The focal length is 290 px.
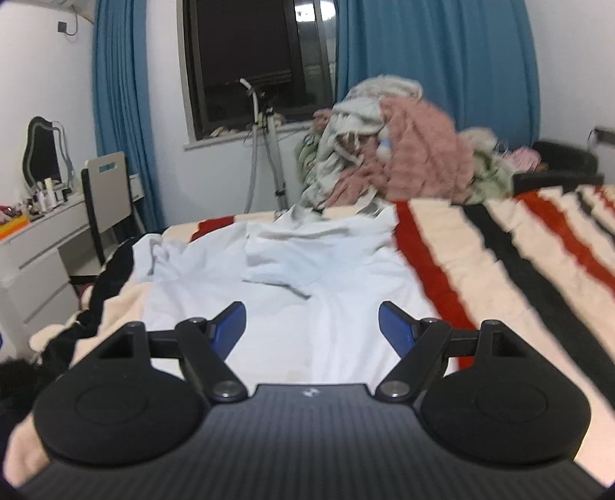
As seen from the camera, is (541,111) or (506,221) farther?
(541,111)

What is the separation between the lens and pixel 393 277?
0.395 m

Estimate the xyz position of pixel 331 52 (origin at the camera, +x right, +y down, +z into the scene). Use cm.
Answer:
(12.7, -120.3, 157.5)

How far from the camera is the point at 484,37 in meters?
1.247

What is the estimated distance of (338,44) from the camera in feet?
4.616

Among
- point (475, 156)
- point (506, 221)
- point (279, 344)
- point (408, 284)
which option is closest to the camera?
point (279, 344)

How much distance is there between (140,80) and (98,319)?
186.2cm

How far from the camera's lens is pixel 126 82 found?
1424 millimetres

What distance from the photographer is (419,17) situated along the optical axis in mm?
1268

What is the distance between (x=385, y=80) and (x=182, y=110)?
1.301 meters

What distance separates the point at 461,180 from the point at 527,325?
3.141 ft

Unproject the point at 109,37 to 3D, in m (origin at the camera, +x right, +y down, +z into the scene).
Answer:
(-1.466, -1.452, 1.263)

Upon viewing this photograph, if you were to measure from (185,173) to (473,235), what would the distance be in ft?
5.909

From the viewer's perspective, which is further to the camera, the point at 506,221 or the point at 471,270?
the point at 506,221

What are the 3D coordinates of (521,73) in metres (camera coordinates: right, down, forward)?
(1.424, -1.123, 1.309)

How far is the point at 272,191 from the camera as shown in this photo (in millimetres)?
1649

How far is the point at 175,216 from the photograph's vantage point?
1892mm

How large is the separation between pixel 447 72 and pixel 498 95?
0.394m

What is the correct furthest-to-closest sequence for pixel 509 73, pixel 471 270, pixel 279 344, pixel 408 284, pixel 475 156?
1. pixel 509 73
2. pixel 475 156
3. pixel 471 270
4. pixel 408 284
5. pixel 279 344

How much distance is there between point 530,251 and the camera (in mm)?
442

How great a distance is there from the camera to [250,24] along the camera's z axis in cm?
149.2

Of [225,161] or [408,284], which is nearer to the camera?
[408,284]

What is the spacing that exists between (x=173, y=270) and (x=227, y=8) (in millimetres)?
1932
